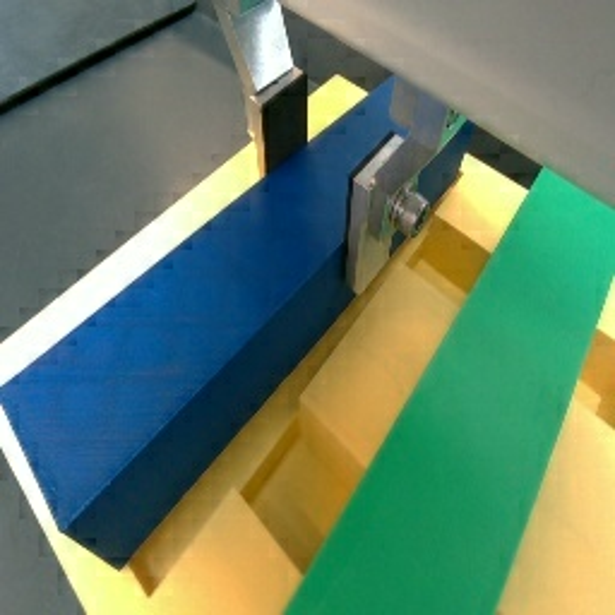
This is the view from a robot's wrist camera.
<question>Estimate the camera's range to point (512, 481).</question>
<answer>Its depth is about 9.9 cm.</answer>
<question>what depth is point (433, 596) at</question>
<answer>Depth: 8.6 cm.</answer>
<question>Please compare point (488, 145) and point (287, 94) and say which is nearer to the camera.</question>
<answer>Point (287, 94) is closest.</answer>
